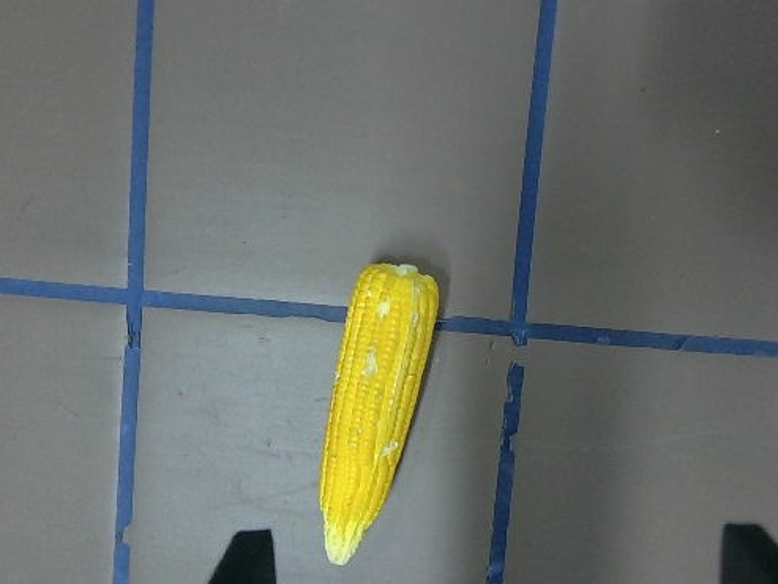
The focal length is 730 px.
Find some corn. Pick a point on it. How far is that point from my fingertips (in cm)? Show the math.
Where the fingertips would meet: pixel (491, 544), depth ≈ 16.0 cm
Corn: pixel (393, 306), depth ≈ 41.0 cm
Forward = object depth − fingertip depth = 41.0 − 16.0 = 25.0 cm
Right of the fingertips ≈ -3.6 cm
Down from the fingertips ≈ -4.4 cm
Distance = √(forward² + right² + down²) = √(25.0² + (-3.6)² + (-4.4)²) = 25.6 cm
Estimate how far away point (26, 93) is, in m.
0.44
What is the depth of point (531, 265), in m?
0.45
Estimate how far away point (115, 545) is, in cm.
47.2
